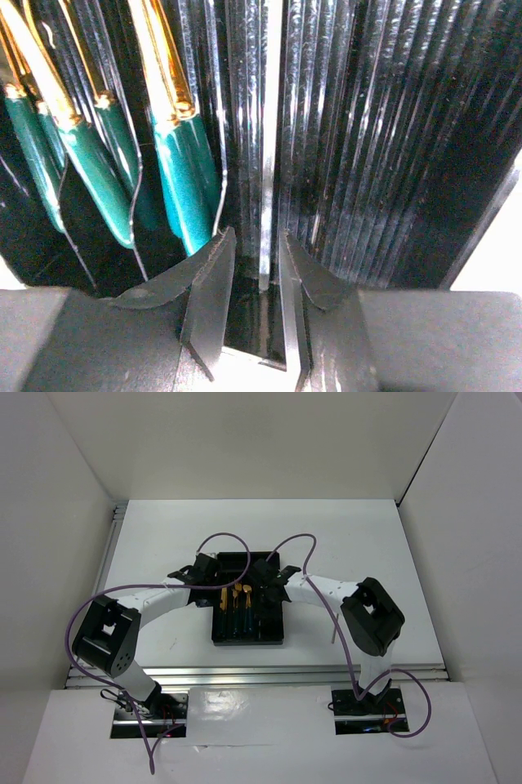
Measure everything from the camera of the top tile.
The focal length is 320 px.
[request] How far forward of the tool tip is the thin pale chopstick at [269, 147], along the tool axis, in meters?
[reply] 0.020 m
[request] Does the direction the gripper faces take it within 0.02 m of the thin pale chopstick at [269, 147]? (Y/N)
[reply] N
